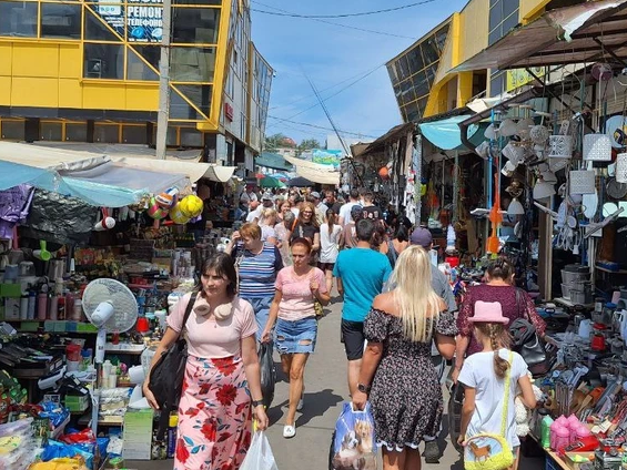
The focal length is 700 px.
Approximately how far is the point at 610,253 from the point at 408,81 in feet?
76.3

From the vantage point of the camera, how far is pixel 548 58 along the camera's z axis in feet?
21.1

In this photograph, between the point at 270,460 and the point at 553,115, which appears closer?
the point at 270,460

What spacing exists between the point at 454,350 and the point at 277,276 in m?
2.51

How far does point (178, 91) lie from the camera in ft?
72.8

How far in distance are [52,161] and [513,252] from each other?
6315 mm

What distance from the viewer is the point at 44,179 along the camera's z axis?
6.38 metres

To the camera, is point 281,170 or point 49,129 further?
point 281,170

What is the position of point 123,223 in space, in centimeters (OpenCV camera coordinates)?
(-316, -21, 1187)

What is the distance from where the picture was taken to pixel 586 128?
6933mm

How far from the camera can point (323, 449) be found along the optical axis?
5.72m

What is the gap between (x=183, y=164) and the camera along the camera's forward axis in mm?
12736

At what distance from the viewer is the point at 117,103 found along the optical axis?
22009mm

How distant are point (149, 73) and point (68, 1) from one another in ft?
10.6

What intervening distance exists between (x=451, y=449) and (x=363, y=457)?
82.1 inches

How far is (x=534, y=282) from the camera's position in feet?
31.6

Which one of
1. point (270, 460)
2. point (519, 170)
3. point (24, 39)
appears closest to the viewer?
point (270, 460)

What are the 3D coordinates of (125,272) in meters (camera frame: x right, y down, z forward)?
(-2.60, 0.51, 9.92)

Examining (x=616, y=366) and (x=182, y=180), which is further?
(x=182, y=180)

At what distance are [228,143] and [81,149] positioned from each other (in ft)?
21.5

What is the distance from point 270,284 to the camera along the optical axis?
6.52m

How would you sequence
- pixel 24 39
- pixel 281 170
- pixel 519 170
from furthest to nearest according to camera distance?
pixel 281 170, pixel 24 39, pixel 519 170

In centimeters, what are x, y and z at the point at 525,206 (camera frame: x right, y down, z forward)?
(291, -39, 954)
